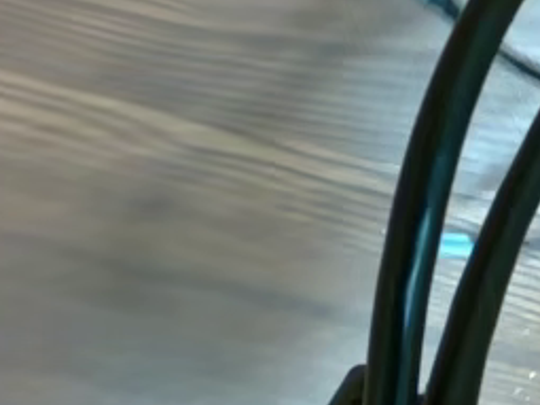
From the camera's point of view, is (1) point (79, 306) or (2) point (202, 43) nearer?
(2) point (202, 43)

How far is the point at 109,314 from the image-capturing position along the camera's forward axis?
0.351 metres

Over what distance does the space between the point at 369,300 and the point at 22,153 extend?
175 mm

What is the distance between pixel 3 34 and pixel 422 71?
0.631 ft

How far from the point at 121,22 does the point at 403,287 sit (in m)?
0.286

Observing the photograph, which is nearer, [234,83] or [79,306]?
[234,83]

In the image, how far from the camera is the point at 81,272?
0.350 m

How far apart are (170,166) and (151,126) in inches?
0.81

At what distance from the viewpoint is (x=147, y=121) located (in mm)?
336

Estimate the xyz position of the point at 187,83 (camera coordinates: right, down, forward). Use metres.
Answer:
(-0.037, -0.056, 0.332)

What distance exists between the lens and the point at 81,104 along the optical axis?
1.112 feet

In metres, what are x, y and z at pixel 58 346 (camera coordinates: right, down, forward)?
(-0.097, 0.067, 0.356)

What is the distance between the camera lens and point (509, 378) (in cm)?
33.3

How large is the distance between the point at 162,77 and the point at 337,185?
0.095 metres

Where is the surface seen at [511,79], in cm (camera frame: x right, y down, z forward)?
(11.5, -5.9, 31.3)

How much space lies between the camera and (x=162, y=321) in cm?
34.8

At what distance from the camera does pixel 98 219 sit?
0.345 meters

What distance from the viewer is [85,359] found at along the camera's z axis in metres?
0.355

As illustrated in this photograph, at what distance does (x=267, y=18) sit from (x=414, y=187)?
0.865 ft

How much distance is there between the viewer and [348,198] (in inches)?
12.99
